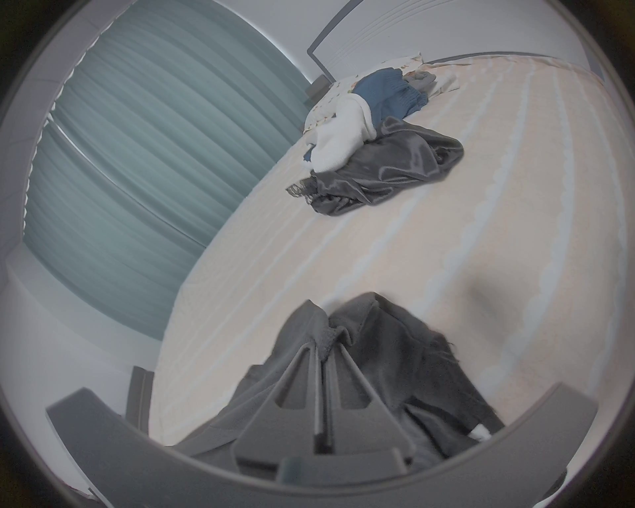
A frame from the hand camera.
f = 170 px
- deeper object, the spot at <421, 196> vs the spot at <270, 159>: The spot at <270, 159>
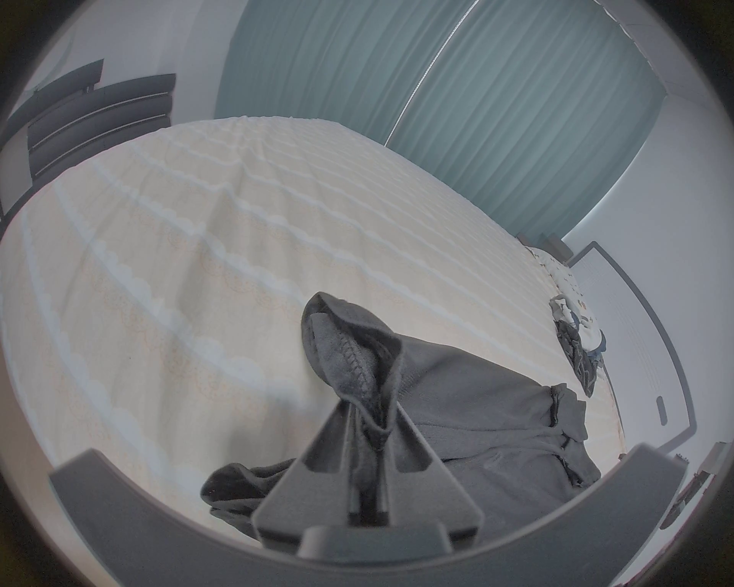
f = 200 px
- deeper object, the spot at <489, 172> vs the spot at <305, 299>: The spot at <489, 172>
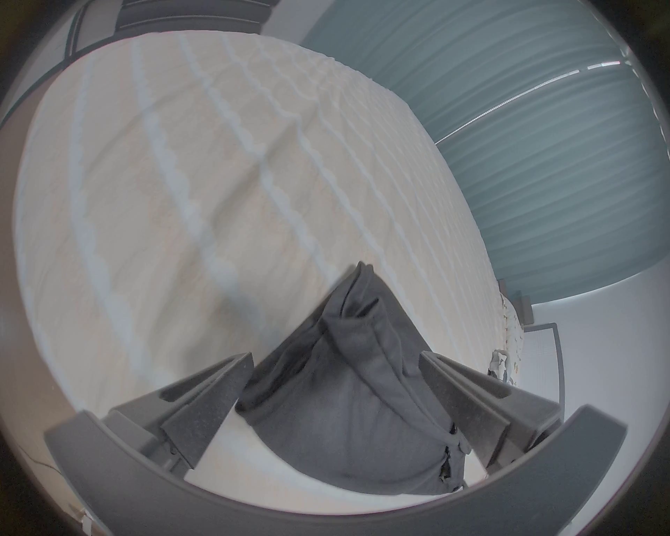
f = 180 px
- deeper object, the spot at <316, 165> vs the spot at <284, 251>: The spot at <316, 165>
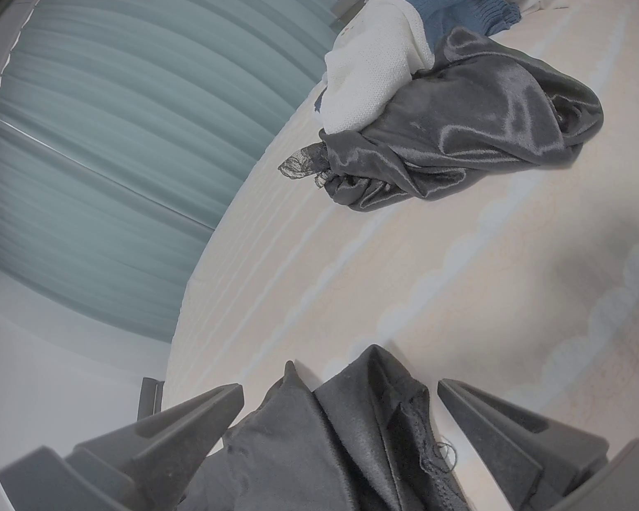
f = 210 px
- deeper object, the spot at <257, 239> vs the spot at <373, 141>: The spot at <257, 239>
